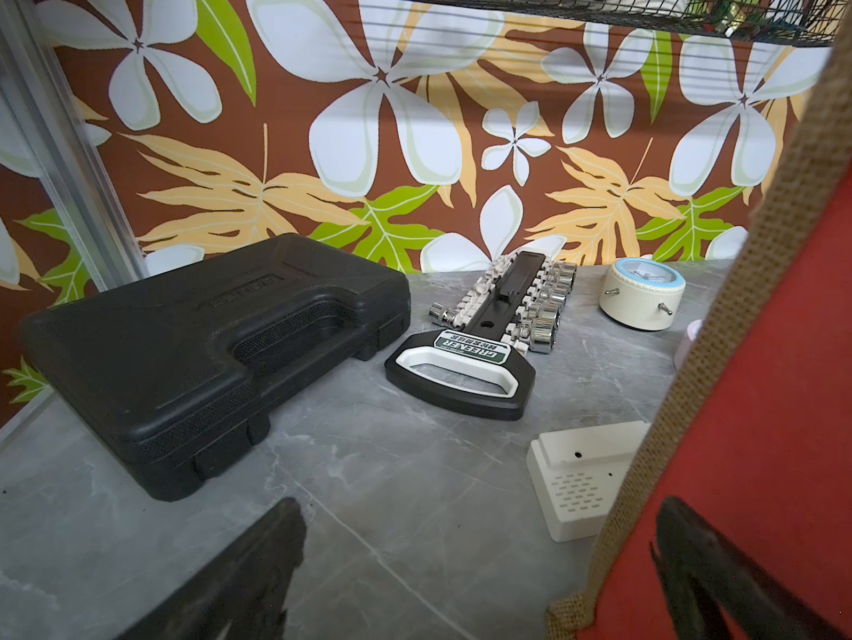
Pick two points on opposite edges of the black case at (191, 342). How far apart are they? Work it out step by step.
True size ≈ 22.7 cm
Edge pixels: (86, 423), (321, 244)
Size in pixels = √((321 - 86)² + (423 - 244)²) = 295 px
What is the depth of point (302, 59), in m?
0.385
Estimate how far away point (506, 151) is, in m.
0.480
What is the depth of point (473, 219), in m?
0.516
